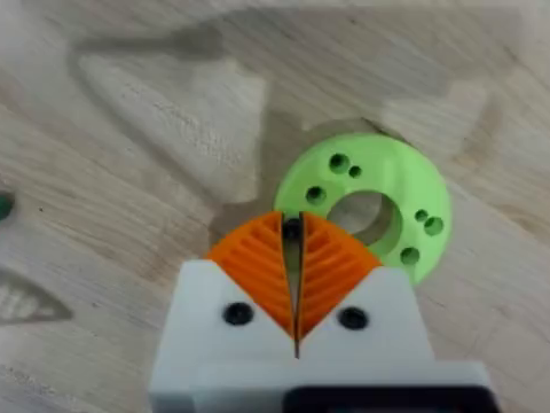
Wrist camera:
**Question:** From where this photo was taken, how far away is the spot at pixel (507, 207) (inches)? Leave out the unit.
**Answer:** 8.9

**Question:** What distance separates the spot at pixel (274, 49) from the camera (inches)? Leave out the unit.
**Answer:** 7.8

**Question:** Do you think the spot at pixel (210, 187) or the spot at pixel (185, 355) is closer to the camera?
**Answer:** spot at pixel (185, 355)

